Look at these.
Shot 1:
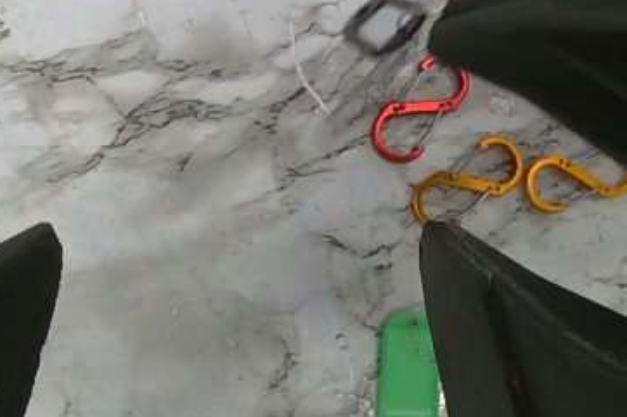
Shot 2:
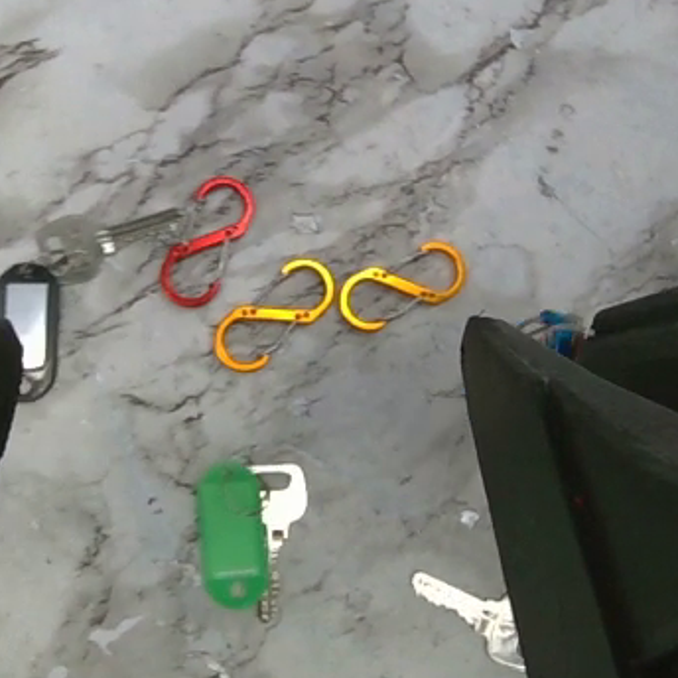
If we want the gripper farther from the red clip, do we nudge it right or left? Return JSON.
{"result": "right"}
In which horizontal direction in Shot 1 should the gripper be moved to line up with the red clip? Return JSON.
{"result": "right"}
